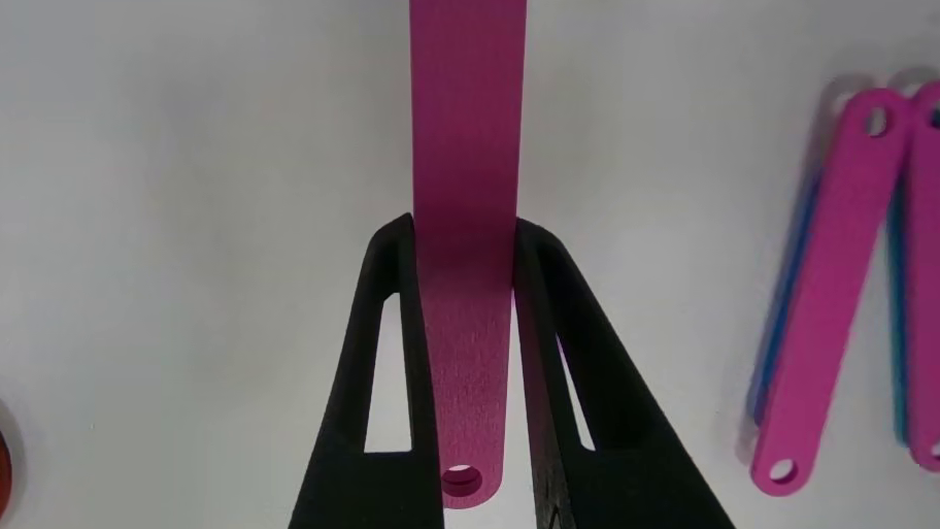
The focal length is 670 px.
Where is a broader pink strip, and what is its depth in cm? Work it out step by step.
Pixel: (862, 167)
Edges: (767, 492), (884, 90)
Span in the image = sqrt((884 - 767)^2 + (492 - 90)^2) = 419 px
Actual span: about 12.8 cm
Depth = focal length * actual span / span in the image = 670 * 12.8 / 419 = 20.5 cm
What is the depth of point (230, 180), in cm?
18.8
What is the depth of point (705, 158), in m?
0.196
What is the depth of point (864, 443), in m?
0.227
